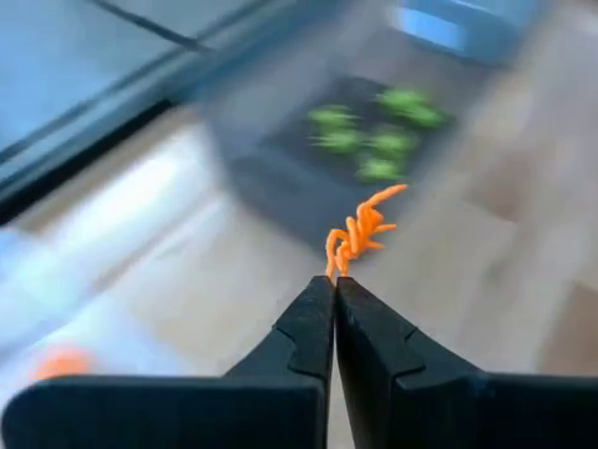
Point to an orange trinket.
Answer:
(361, 231)

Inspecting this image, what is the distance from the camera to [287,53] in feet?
1.31

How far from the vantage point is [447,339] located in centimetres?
22.8

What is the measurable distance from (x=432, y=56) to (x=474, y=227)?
20.6 cm

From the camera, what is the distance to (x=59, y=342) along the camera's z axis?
0.23m

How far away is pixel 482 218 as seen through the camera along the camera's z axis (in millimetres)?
279

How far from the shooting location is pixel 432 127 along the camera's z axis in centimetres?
33.1

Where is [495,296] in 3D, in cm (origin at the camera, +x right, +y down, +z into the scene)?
(11.9, 4.4, 24.4)

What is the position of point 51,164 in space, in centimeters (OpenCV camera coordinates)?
(-18.2, -4.4, 29.5)

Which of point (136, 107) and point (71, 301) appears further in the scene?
point (136, 107)

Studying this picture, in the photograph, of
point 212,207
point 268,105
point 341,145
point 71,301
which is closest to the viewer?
point 71,301

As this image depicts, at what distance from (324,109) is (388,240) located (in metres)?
0.14

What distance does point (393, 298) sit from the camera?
0.800 ft

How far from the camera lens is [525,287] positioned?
24.7 cm

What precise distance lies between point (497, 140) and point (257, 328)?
9.61 inches

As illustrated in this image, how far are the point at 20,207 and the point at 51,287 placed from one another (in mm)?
74

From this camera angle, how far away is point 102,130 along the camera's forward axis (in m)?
0.32

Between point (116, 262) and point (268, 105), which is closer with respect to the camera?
point (116, 262)
